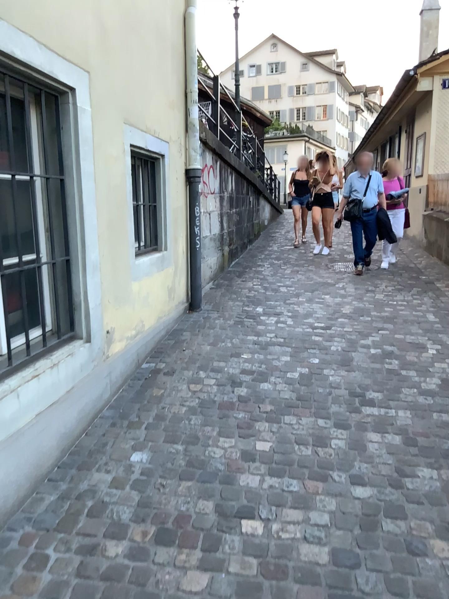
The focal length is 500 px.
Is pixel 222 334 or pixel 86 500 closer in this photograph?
pixel 86 500

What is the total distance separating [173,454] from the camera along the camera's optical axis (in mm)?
2439

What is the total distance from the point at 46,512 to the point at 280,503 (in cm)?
96

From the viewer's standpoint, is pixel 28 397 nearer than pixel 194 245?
Yes

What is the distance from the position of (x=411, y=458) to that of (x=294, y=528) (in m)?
0.80

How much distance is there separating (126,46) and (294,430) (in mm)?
2578

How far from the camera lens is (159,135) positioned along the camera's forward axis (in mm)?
3936

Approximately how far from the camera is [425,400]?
303cm

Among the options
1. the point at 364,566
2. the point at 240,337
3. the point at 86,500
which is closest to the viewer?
the point at 364,566

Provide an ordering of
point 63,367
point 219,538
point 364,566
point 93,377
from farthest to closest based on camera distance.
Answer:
point 93,377
point 63,367
point 219,538
point 364,566

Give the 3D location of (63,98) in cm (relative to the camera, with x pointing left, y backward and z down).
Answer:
(82, -255, -100)

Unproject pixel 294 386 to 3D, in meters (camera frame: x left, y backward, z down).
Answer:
(-0.46, -3.22, 0.60)

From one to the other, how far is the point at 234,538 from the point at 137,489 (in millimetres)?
506

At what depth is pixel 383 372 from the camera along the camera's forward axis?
11.3ft

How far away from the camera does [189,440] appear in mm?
2568

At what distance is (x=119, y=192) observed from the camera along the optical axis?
3.16 metres

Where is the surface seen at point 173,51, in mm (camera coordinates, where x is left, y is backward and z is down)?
(425, -4191, -2030)

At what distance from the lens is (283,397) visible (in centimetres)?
305

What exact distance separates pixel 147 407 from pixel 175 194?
2152mm

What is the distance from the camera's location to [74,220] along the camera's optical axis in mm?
2693

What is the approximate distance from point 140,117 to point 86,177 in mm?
1013

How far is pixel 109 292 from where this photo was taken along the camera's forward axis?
10.00 ft

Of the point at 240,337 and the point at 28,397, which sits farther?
the point at 240,337
